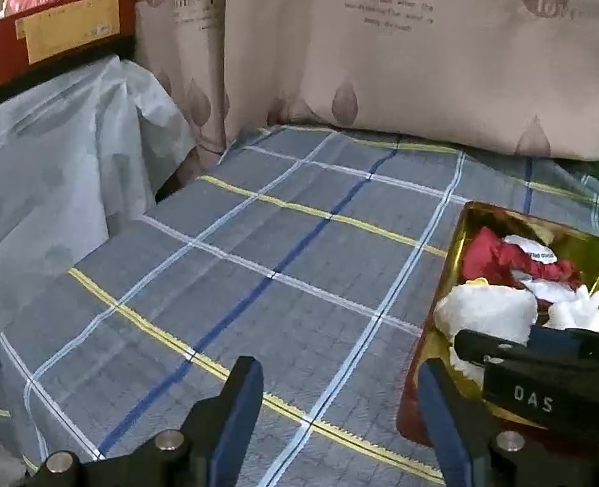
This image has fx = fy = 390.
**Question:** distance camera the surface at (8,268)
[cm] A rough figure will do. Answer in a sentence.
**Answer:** In camera coordinates, the surface at (8,268) has a depth of 62 centimetres.

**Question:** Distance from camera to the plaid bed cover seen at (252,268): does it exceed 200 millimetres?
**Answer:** Yes.

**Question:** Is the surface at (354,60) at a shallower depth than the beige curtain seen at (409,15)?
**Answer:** No.

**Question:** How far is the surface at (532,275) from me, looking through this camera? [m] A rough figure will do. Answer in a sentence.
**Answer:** Along the camera's viewing axis, the surface at (532,275) is 0.29 metres out.

